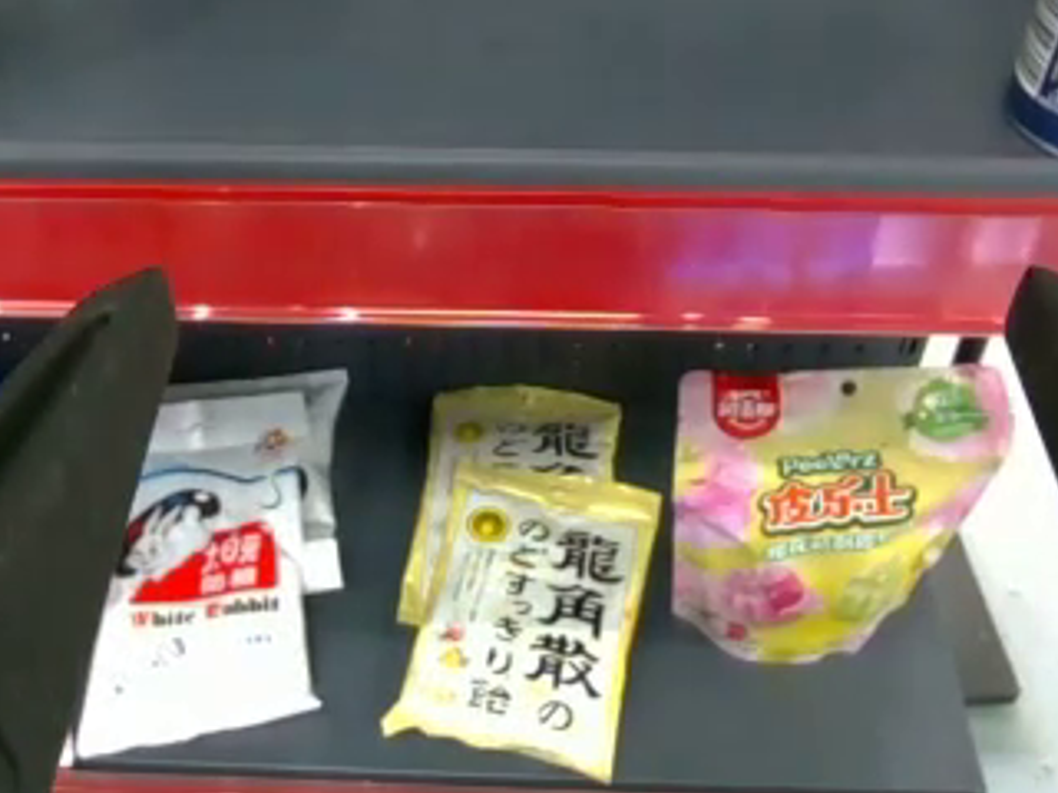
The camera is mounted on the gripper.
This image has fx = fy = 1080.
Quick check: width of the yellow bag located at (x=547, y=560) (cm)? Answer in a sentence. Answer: The width across the yellow bag located at (x=547, y=560) works out to 12.4 cm.
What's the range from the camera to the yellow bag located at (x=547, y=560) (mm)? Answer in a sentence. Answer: The z-distance from the camera to the yellow bag located at (x=547, y=560) is 681 mm.
